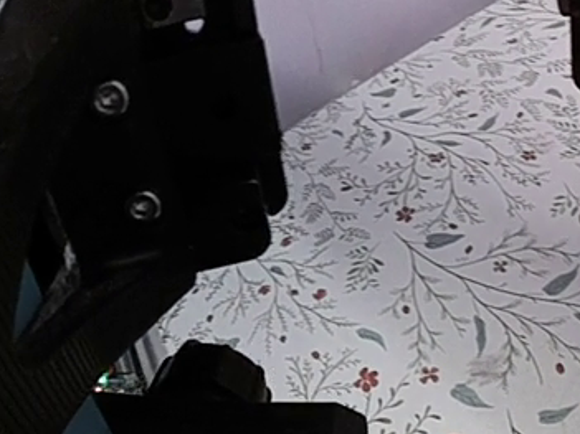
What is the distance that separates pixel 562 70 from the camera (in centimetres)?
53.9

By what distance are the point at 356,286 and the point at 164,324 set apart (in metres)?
0.192

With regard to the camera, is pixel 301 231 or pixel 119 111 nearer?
pixel 119 111

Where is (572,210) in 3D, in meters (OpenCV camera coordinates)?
(0.226, -0.005, 0.413)

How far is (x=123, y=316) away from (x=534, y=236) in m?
0.389

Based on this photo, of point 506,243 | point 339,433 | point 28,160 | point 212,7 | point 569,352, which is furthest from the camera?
point 506,243

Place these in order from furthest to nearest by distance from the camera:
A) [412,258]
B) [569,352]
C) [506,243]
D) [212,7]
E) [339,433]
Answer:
[412,258], [506,243], [569,352], [212,7], [339,433]

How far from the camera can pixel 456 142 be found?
53.1cm

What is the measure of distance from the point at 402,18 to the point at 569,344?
21.66 inches

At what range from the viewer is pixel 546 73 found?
0.547 metres

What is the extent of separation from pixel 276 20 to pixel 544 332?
50.1 cm

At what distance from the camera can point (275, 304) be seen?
482mm

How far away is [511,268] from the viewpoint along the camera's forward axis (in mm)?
403

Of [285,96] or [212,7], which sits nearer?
[212,7]

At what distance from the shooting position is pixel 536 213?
429 millimetres

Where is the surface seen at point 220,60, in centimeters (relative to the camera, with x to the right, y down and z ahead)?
(-1.5, -3.3, 11.5)

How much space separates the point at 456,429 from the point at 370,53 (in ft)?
1.833

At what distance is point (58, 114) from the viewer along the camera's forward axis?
0.240 ft

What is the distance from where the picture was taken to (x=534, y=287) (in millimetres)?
382

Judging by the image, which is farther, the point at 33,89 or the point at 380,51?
the point at 380,51

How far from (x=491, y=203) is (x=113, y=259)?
1.341 feet

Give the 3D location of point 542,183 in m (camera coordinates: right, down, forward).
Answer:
(0.215, -0.028, 0.446)

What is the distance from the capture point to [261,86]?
0.120 metres
